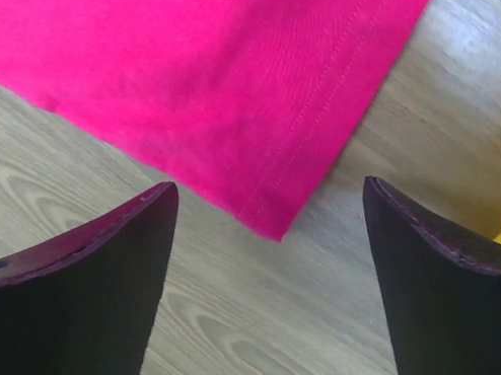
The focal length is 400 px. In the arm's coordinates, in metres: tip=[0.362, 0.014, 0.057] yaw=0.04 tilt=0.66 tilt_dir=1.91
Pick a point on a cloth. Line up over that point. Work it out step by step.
Cloth: at (218, 30)
Spot straight below the gripper: (285, 163)
Offset right in the image ≈ -0.027 m
Offset up in the image ≈ 0.056 m
Image right, in the arm's axes = (cos(yaw), sin(yaw)) = (cos(0.04), sin(0.04)) = (0.999, 0.040)
Image up, in the arm's axes = (-sin(yaw), cos(yaw)) = (-0.040, 0.999)
Move = offset right × image right + offset up × image up = -0.027 × (0.999, 0.040) + 0.056 × (-0.040, 0.999) = (-0.029, 0.055) m
New position = tip + move = (0.362, 0.014) + (-0.029, 0.055) = (0.333, 0.069) m
Distance to move = √((-0.029)² + 0.055²) = 0.062 m
Already lined up (within 0.02 m)? 0.062 ≥ 0.02, so no
